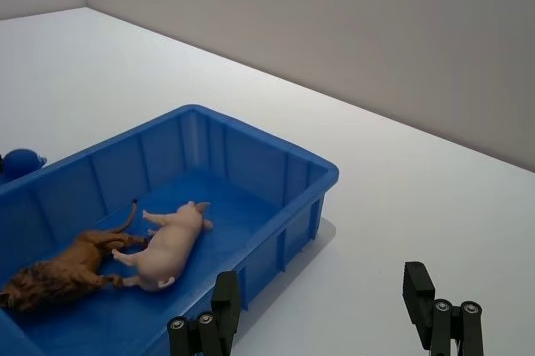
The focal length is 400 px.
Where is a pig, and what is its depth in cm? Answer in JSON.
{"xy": [167, 246], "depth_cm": 30.3}
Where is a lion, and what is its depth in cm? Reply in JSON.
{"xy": [57, 272], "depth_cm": 26.3}
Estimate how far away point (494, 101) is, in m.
0.490
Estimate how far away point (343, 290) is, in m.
0.322
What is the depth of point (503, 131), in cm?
50.1
